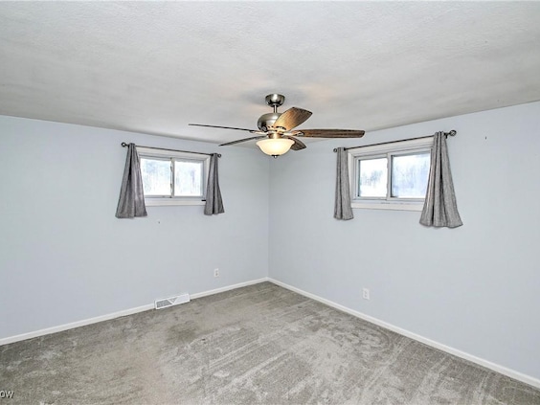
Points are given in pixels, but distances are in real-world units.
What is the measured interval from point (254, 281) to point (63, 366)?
9.03 feet

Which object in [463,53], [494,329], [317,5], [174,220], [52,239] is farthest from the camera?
[174,220]

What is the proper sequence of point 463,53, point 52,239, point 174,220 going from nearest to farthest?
point 463,53 → point 52,239 → point 174,220

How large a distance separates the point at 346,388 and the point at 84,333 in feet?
8.87

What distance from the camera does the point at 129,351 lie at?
263 cm

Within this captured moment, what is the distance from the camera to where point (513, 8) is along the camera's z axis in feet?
3.76

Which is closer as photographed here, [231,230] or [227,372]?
[227,372]

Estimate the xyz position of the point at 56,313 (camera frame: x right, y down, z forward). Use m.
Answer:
(-2.32, 1.21, 2.99)

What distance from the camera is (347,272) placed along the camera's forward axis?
11.9ft

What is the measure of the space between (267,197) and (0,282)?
136 inches

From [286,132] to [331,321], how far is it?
2405 mm

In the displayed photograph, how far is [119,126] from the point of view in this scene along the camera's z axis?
3.14 m

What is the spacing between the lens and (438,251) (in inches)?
110

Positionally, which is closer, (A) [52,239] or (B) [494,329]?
(B) [494,329]

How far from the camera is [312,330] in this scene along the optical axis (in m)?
3.08

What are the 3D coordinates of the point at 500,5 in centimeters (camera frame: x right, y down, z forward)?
(94, -80, 113)

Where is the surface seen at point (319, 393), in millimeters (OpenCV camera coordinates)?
(376, 1460, 2110)

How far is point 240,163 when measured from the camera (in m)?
4.46

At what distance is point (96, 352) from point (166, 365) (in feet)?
2.46

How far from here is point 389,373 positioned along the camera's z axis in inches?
92.6

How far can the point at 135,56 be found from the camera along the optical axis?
153cm

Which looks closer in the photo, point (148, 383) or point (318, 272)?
point (148, 383)

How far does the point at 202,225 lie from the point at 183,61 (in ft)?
9.16
